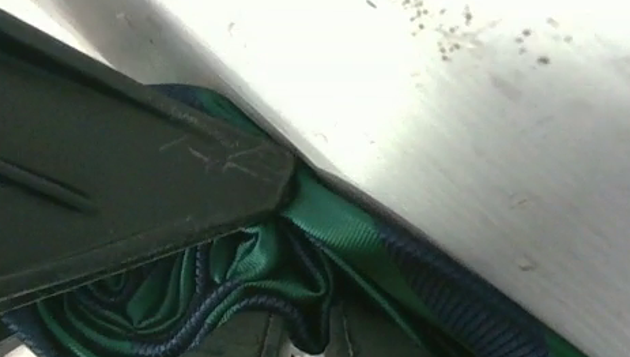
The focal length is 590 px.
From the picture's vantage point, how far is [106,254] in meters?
0.10

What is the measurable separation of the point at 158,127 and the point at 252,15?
0.115 feet

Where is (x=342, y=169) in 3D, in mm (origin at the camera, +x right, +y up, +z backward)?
(5, 1, -103)

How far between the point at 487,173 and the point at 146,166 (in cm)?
6.2

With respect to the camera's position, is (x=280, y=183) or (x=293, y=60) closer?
(x=293, y=60)

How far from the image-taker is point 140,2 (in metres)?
0.11

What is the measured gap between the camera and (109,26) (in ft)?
0.46

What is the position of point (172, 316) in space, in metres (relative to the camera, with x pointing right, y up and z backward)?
(-0.029, -0.028, -0.121)

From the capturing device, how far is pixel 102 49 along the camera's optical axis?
0.17 metres

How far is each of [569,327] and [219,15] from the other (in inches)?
2.72

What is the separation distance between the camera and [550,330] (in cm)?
9.0

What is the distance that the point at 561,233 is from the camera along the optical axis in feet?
0.22

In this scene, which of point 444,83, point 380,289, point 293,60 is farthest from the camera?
point 380,289

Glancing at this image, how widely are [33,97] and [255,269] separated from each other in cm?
5.1

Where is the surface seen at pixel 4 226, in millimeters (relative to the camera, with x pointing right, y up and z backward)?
(-52, -8, -99)

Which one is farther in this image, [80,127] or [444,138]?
[80,127]

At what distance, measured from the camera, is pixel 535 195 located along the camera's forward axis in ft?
0.21

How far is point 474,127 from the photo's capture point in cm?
6.4

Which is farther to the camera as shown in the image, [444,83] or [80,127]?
[80,127]

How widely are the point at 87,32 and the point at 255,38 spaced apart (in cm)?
9.6

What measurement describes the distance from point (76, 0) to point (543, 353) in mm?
130

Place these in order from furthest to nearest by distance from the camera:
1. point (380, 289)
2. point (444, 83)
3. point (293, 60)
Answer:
point (380, 289) → point (293, 60) → point (444, 83)

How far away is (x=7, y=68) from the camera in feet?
0.34
